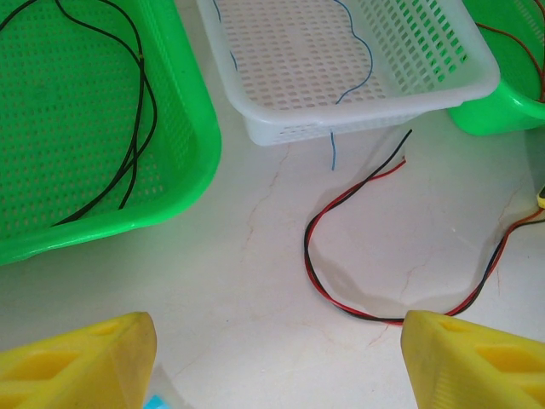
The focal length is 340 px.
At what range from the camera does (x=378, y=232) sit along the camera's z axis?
0.34 metres

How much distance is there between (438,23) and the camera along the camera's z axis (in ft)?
1.15

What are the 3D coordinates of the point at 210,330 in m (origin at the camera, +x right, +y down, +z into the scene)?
(-0.052, 0.106, 0.281)

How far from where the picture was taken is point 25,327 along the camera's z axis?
25.6 centimetres

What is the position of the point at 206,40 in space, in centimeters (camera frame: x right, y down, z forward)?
(-7.8, -19.1, 38.9)

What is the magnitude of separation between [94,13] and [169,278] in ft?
1.00

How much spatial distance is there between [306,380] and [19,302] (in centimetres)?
24.0

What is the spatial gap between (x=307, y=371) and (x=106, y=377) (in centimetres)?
24.7

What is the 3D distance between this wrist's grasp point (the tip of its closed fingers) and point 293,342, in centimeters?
21.4

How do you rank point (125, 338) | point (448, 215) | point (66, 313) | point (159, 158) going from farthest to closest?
point (448, 215) > point (159, 158) > point (66, 313) > point (125, 338)

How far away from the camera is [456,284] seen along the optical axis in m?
0.34

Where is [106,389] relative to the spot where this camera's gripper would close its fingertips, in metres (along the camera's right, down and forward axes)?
(-0.037, 0.004, -0.023)

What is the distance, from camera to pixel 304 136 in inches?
13.30

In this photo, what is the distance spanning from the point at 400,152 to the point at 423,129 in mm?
50

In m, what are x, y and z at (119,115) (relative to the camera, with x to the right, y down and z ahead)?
(-0.152, -0.088, 0.329)

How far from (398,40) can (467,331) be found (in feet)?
1.32

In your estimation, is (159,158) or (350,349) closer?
(350,349)

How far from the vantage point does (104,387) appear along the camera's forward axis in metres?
0.07

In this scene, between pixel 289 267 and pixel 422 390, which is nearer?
pixel 422 390

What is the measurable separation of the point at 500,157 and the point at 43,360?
0.49m

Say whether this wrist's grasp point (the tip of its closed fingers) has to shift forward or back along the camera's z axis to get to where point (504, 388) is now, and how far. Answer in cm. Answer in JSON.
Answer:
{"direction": "back", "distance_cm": 3.8}

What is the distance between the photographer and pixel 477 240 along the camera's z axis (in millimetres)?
364

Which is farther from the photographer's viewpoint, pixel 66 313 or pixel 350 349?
pixel 350 349

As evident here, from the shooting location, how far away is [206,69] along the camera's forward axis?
0.37 metres

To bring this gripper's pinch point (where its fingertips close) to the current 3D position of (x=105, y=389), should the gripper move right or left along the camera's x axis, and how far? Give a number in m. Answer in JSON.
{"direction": "left", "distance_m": 0.037}

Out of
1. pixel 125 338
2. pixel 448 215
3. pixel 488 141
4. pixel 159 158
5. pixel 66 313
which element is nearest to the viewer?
pixel 125 338

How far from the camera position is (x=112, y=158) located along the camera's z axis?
1.027ft
